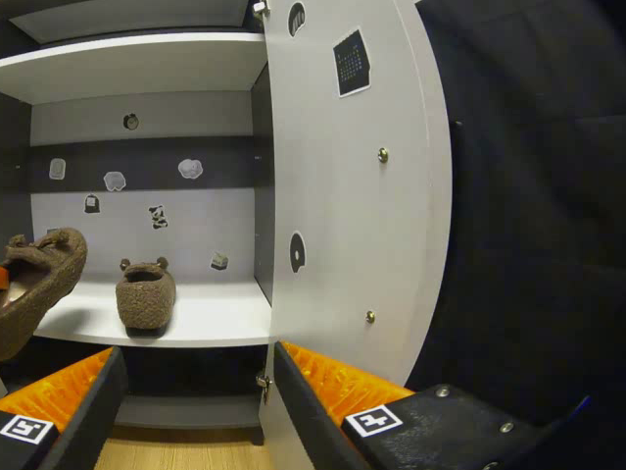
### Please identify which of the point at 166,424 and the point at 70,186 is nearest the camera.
the point at 166,424

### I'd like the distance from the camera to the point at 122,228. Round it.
0.57 metres

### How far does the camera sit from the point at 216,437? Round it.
0.52 metres

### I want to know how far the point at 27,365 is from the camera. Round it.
0.40 metres

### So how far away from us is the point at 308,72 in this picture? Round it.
0.24 metres

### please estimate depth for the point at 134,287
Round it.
0.35 metres

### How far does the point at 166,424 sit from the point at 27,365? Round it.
0.35 metres

